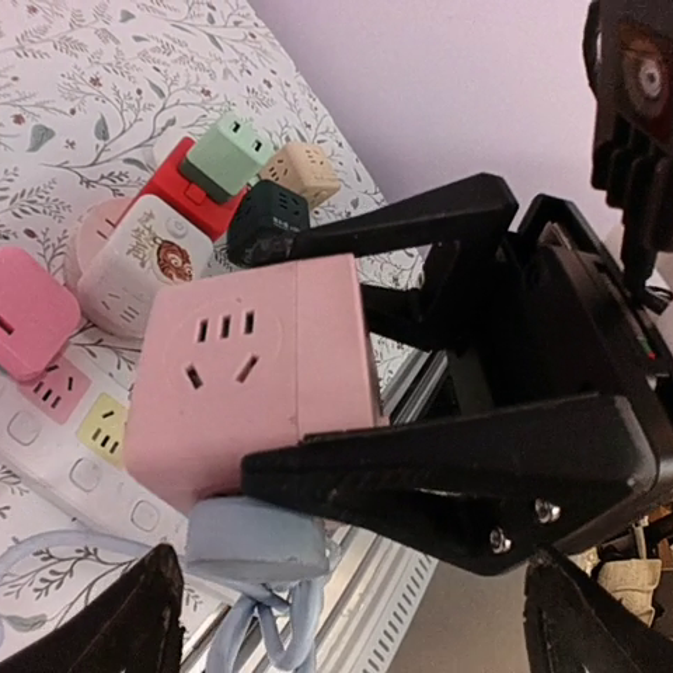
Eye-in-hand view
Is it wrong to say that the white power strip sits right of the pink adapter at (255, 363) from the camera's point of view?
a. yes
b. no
a

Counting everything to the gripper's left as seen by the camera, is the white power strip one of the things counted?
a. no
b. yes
b

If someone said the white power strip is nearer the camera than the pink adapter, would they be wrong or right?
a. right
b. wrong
b

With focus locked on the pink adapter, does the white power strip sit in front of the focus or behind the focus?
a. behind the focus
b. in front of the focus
a

